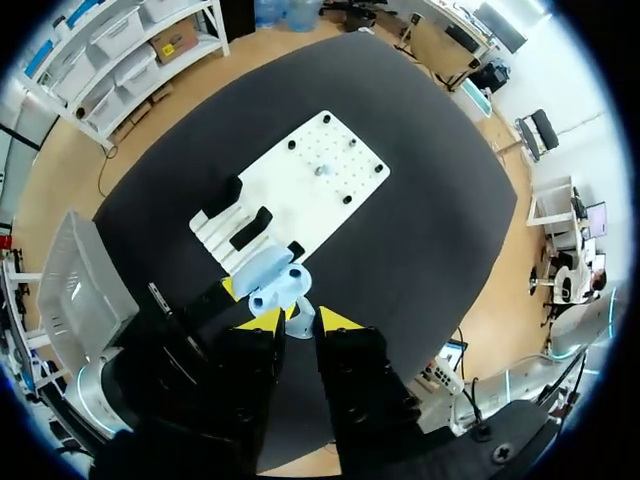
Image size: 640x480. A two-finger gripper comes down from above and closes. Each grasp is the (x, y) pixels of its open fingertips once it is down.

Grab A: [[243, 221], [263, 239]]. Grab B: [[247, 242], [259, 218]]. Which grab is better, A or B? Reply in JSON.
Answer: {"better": "A", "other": "too_narrow"}

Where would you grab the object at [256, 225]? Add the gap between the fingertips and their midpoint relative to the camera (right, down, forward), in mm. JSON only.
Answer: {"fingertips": [[242, 219], [263, 242]], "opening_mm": 43, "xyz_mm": [-75, -4, 284]}

